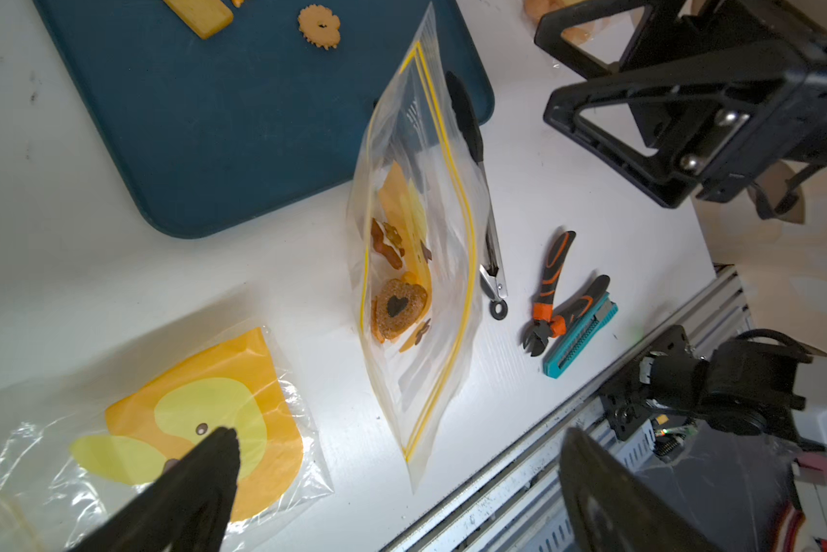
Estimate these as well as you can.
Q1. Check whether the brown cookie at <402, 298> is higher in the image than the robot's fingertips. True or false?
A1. true

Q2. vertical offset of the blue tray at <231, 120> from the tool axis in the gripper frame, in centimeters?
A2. 6.2 up

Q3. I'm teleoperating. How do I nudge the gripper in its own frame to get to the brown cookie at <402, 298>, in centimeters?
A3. 0.3 right; 6.9 down; 17.7 forward

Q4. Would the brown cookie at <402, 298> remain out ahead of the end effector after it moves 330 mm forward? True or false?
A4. false

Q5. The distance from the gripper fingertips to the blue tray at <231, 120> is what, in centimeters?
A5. 29.0

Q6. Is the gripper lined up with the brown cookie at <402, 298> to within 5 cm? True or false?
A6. false

